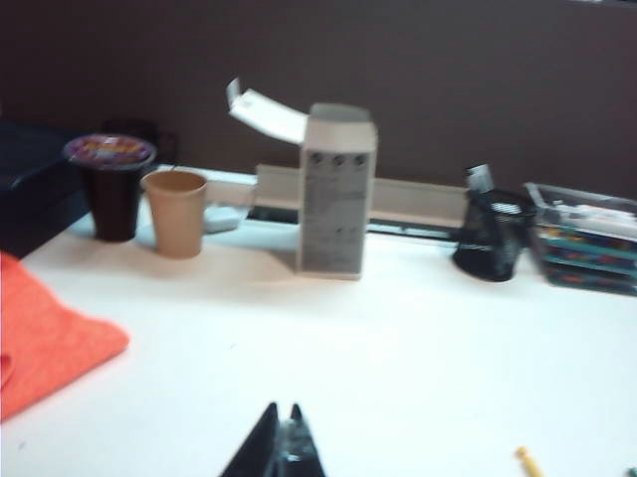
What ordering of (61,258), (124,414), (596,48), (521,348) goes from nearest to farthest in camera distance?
(124,414) → (521,348) → (61,258) → (596,48)

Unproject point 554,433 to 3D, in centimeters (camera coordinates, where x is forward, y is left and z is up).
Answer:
(37.7, -18.9, -16.1)

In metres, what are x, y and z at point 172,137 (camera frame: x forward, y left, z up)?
(0.747, 0.254, 0.169)

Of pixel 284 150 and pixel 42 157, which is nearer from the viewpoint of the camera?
pixel 42 157

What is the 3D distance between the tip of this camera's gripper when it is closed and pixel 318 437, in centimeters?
28.1

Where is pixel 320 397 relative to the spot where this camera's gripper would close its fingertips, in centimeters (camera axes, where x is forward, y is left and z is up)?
(29.1, -0.4, -9.6)

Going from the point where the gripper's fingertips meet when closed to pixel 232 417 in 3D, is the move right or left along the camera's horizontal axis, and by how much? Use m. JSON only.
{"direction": "left", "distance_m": 0.065}

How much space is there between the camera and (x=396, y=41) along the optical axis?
26.34 inches

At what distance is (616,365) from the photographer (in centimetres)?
46.6

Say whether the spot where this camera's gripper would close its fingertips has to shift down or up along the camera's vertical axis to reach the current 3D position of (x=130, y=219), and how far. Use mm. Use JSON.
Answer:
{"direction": "up", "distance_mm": 64}

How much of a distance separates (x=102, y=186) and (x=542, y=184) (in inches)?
26.70

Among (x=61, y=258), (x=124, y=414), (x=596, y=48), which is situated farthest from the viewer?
(x=596, y=48)

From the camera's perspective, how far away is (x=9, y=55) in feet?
2.256

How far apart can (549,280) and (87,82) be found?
0.742 metres

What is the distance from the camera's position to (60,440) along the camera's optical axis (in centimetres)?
32.5

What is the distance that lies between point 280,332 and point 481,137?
19.07 inches

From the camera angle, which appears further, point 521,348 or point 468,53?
point 468,53

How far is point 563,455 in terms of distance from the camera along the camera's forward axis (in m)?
0.358

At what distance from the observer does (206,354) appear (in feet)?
1.371

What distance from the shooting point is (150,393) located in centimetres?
37.2

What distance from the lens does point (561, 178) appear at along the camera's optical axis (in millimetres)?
770

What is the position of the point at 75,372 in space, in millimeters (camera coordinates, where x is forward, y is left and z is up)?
(369, 204, -108)

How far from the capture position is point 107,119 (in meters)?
0.735

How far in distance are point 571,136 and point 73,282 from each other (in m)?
0.745

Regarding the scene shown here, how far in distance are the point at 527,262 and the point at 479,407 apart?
12.54 inches

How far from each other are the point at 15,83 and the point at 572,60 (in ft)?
2.810

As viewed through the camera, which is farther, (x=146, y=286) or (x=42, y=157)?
(x=42, y=157)
